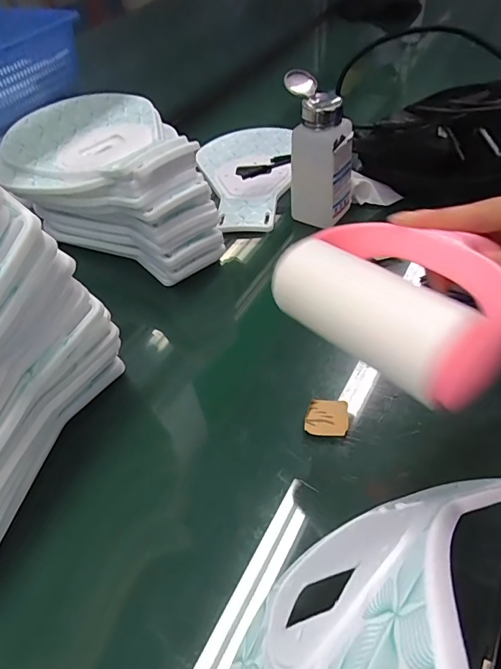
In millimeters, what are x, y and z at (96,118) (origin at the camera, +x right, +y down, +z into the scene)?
(-176, -246, 521)

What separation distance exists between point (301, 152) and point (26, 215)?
0.32 meters

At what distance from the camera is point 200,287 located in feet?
1.72

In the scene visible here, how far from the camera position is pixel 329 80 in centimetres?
140.9

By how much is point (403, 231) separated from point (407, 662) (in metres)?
0.20

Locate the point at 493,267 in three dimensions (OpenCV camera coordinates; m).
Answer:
(0.111, -0.030, 0.204)

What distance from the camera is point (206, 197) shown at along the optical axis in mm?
440

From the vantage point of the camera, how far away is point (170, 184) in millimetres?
412

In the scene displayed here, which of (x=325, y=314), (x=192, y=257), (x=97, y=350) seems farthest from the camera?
(x=192, y=257)

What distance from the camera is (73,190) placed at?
0.45 metres

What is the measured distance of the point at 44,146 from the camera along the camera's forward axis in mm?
495

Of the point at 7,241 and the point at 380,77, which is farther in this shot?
the point at 380,77

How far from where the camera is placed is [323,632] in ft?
0.51

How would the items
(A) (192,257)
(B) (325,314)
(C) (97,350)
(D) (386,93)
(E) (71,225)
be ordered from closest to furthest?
(B) (325,314) < (C) (97,350) < (A) (192,257) < (E) (71,225) < (D) (386,93)

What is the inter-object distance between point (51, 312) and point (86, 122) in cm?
33.4

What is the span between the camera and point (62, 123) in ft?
1.73

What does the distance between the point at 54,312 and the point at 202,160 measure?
0.42 metres

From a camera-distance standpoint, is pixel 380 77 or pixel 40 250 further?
pixel 380 77

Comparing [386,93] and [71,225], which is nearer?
[71,225]

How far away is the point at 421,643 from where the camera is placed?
0.11m

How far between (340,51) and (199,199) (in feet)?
3.57

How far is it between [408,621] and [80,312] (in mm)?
255

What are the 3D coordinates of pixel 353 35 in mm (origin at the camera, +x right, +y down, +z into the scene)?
(262, -756, 1153)
